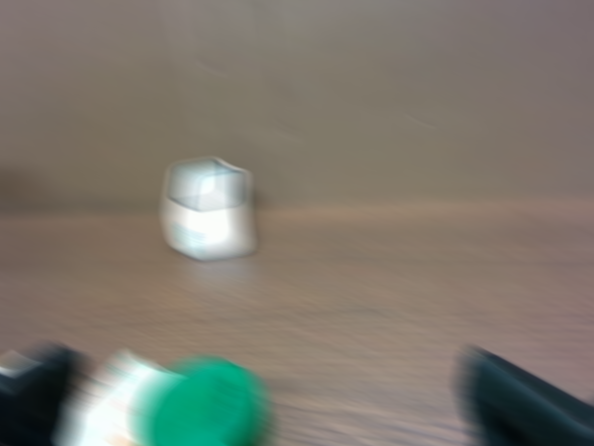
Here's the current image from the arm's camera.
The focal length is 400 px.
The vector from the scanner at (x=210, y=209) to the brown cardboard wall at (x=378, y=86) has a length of 28.1 cm.
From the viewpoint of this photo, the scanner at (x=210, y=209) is 51.9 cm away.
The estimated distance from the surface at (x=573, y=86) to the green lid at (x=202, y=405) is 55.2 cm.
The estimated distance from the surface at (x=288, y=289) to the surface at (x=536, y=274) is 25.1 cm.
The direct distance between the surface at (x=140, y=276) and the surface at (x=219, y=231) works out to 11.8 cm.
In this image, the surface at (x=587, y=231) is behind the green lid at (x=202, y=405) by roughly 26.1 cm.
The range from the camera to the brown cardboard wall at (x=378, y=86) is 55.1 cm.
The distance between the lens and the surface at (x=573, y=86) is 50.4 cm.
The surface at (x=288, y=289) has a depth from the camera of 44.4 cm.
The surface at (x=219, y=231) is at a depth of 52.1 cm.
